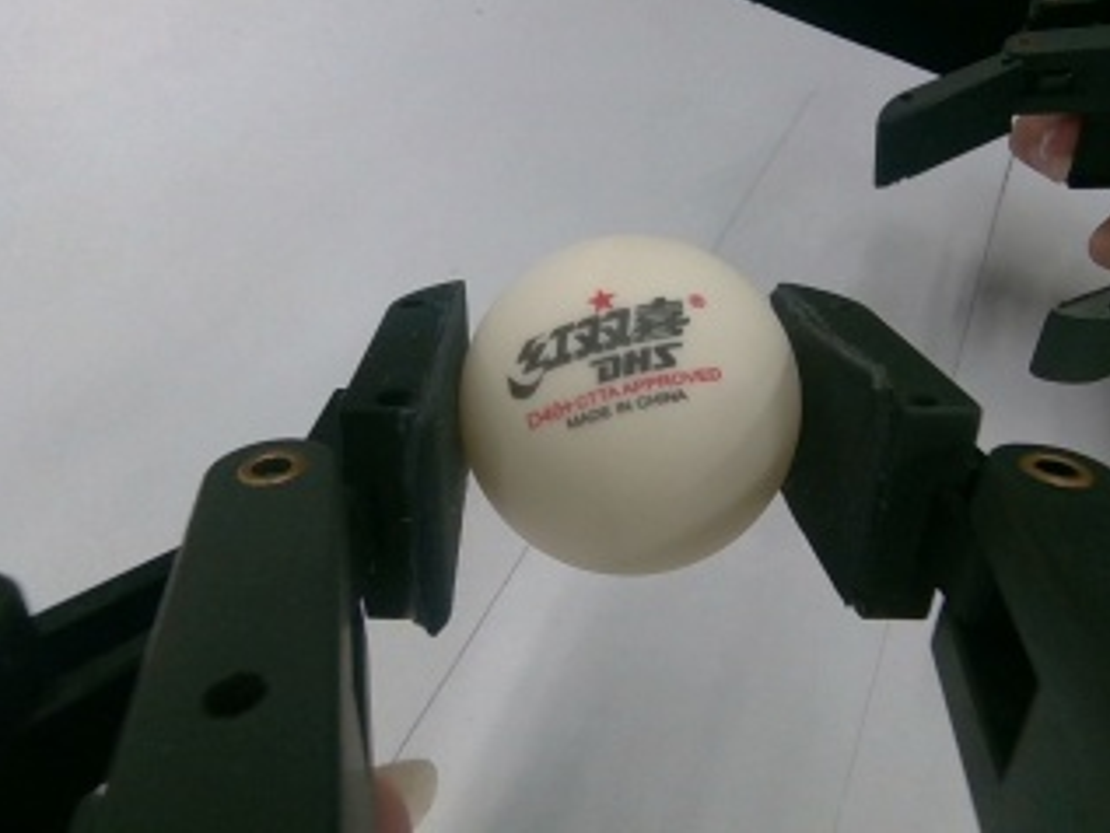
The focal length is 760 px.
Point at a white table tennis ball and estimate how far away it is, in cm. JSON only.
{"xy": [628, 369], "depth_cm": 8.1}
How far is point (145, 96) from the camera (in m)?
0.275
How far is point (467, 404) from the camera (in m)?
0.094
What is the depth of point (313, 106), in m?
0.288
